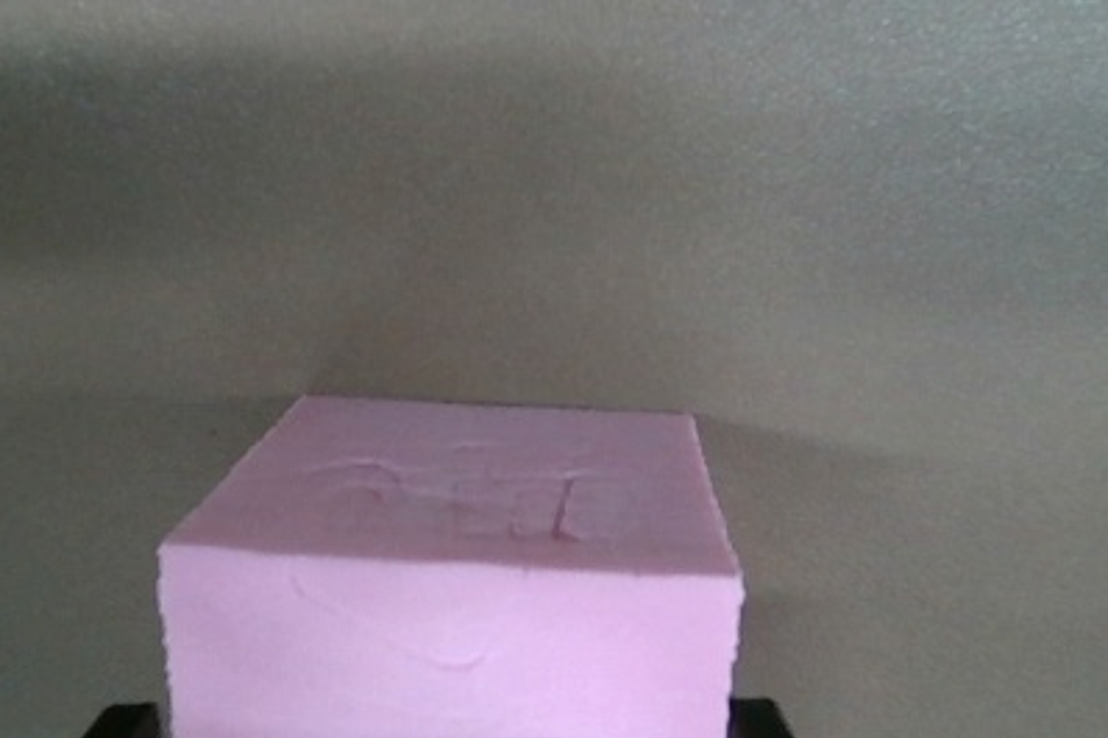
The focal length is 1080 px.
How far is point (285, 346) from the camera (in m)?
0.168
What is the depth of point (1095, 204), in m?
0.154
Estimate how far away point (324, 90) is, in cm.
15.8
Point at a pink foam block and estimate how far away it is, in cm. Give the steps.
Pixel: (455, 619)
Endpoints: (173, 700), (725, 700)
Span in the image = 725 − 173 = 552 px
Actual span ≈ 6.1 cm
Distance from the camera = focal length × actual span ÷ span in the image = 1080 × 6.1 ÷ 552 = 11.9 cm
